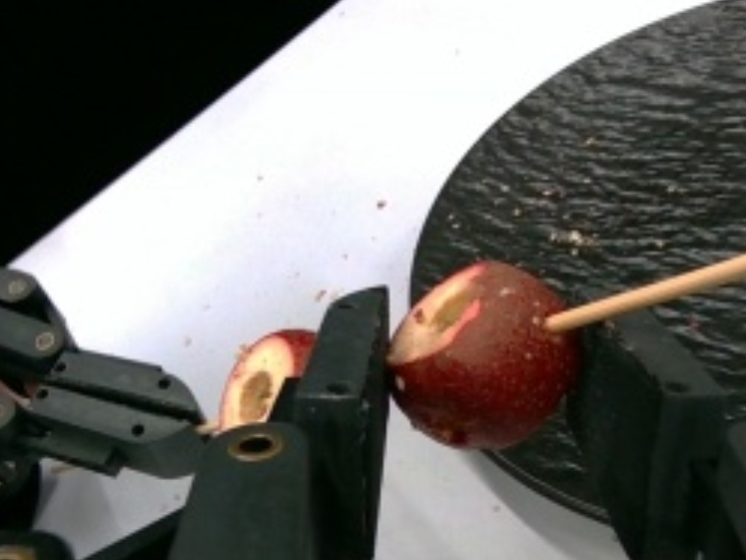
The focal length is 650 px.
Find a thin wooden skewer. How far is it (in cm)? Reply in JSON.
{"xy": [582, 315], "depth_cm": 9.1}
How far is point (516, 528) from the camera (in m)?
0.176
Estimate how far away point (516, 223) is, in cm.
23.3
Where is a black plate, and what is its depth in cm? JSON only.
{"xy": [639, 175], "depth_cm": 22.6}
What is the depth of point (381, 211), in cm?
30.3
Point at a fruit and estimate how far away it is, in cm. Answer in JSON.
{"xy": [480, 366], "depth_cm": 8.8}
